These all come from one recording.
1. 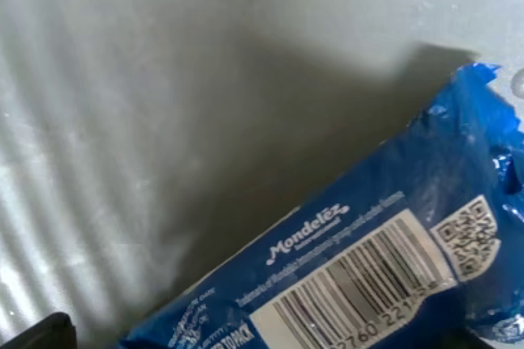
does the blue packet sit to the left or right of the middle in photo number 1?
right
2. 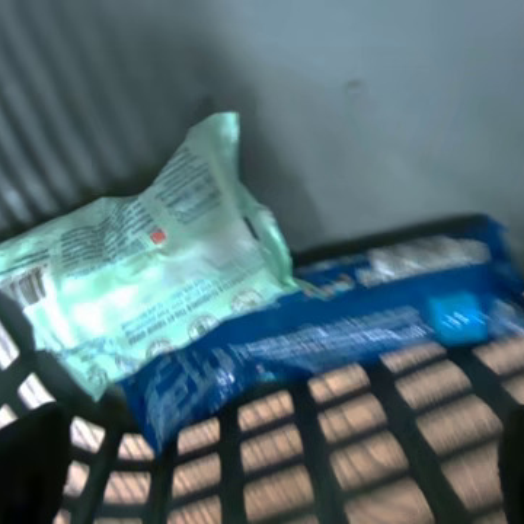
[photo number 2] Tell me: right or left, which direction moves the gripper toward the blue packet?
right
